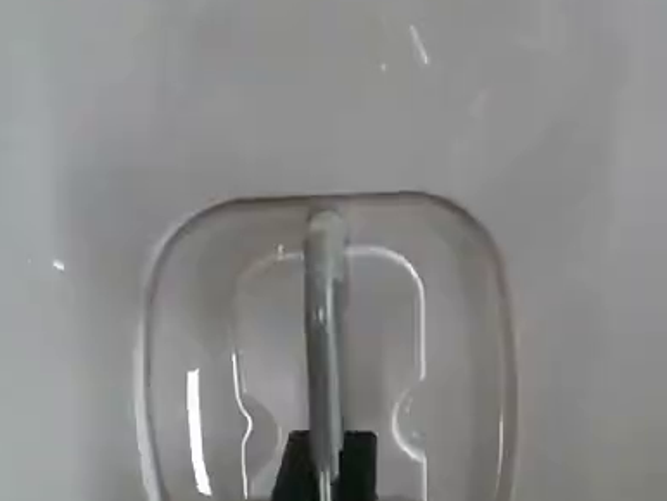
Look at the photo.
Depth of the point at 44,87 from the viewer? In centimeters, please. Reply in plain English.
I'd estimate 14.6 cm.
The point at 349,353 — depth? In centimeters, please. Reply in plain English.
I'd say 16.8 cm.
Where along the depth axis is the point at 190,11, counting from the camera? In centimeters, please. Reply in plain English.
The point at 190,11 sits about 14.4 cm away.
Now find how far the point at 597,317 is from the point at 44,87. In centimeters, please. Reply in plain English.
That's roughly 14.1 cm.
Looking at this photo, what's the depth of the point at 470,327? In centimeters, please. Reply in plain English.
The point at 470,327 sits about 16.9 cm away.
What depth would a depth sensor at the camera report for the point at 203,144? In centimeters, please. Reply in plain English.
Looks like 15.2 cm.
